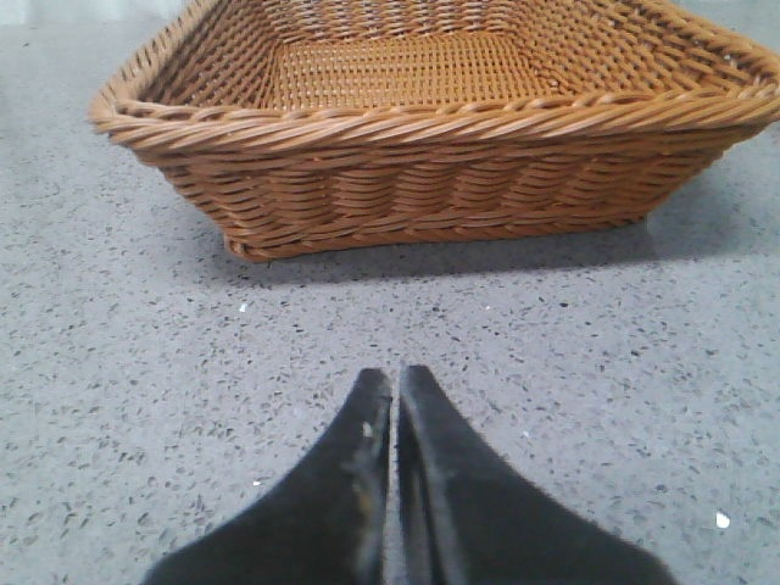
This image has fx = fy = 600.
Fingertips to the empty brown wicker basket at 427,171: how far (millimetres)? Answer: 108 millimetres
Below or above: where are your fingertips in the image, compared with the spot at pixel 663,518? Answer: above
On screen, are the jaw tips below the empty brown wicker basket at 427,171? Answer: yes
